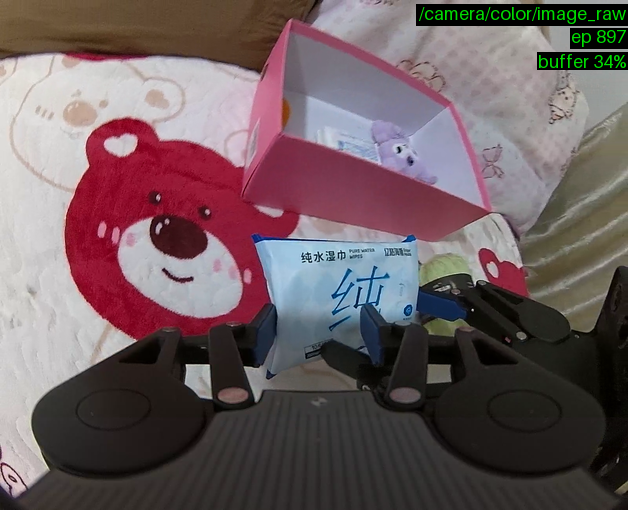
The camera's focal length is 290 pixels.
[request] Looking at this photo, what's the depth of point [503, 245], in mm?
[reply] 512
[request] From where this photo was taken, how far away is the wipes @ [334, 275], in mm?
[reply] 158
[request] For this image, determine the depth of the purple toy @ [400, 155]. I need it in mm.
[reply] 384
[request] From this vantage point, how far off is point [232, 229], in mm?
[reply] 265
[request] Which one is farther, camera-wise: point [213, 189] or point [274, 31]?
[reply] point [274, 31]
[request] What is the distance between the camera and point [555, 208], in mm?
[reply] 709
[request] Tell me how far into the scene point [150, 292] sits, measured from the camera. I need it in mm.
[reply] 203
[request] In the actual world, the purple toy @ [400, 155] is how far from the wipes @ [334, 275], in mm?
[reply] 285
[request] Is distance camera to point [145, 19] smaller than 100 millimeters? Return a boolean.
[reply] False
